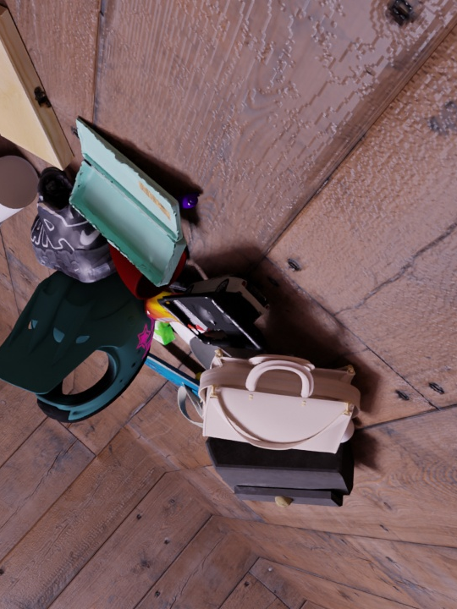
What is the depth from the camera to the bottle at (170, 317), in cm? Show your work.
Edge pixels: (146, 311), (208, 329)
Real size across the view ~ 9.3 cm
Size in pixels = sqrt((208 - 146)**2 + (329 - 311)**2) = 65 px
Focal length ~ 780 px
Depth = focal length * real size / size in pixels = 780 * 9.3 / 65 = 111.6 cm
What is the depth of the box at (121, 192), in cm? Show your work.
Edge pixels: (78, 118), (166, 285)
Real size across the view ~ 22.4 cm
Size in pixels = sqrt((166 - 78)**2 + (285 - 118)**2) = 189 px
Depth = focal length * real size / size in pixels = 780 * 22.4 / 189 = 92.4 cm
